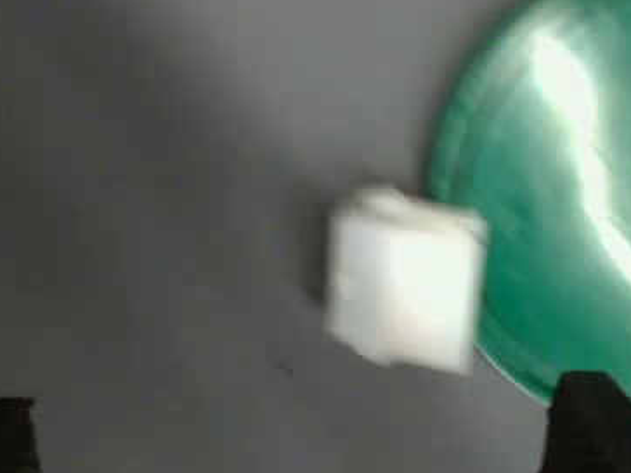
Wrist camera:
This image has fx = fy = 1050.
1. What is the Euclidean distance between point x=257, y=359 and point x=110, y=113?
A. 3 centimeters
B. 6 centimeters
B
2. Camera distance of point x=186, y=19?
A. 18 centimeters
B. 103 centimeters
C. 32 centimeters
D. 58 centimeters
A
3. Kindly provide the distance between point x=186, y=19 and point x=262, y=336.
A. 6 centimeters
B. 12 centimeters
A
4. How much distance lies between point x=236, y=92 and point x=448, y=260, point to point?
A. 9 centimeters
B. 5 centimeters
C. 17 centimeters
B
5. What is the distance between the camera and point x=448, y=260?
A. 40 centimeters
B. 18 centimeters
B
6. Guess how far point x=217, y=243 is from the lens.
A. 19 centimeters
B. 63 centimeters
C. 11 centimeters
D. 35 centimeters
A
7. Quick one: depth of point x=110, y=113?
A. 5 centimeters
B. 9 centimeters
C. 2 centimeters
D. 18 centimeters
D
